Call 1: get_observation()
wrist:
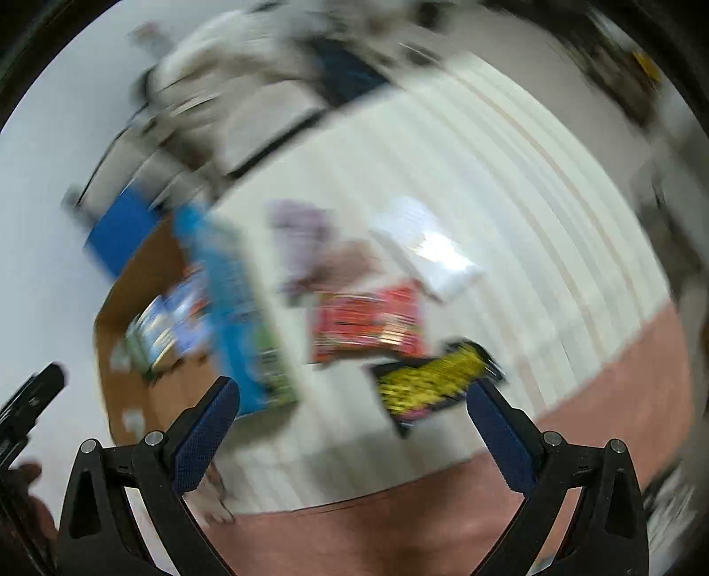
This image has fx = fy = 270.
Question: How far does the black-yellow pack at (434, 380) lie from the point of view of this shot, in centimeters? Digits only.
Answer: 24.1

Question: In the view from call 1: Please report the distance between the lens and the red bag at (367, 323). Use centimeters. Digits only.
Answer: 26.5

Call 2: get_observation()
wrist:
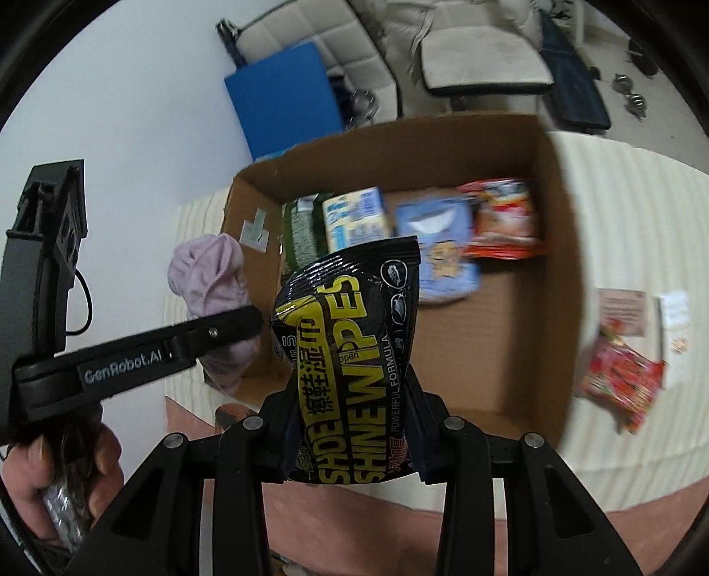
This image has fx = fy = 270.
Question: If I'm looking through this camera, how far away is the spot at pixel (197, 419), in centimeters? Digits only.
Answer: 45.9

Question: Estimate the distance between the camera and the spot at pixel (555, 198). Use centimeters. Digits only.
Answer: 16.0

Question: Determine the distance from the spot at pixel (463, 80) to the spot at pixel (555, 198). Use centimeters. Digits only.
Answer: 71.5

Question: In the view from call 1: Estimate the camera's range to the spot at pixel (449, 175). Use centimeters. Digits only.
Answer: 27.4

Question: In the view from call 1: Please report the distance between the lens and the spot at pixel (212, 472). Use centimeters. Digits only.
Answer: 31.5

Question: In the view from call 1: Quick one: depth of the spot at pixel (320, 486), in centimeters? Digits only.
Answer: 26.9

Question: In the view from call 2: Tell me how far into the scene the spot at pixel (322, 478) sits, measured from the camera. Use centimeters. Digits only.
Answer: 10.3

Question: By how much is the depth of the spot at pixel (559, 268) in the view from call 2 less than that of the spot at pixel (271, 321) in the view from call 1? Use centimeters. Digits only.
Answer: 14.9

